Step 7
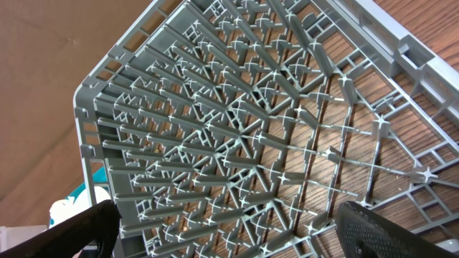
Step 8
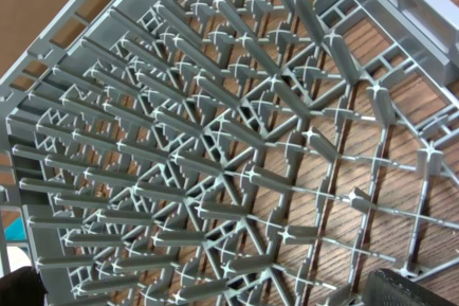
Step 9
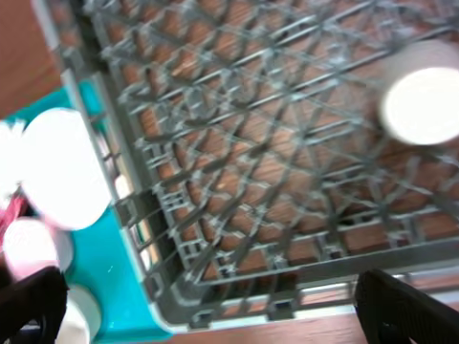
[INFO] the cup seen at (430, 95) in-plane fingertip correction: right: 147 mm and up: 31 mm
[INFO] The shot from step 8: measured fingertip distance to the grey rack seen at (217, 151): 284 mm
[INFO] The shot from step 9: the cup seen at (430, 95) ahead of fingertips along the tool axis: 140 mm
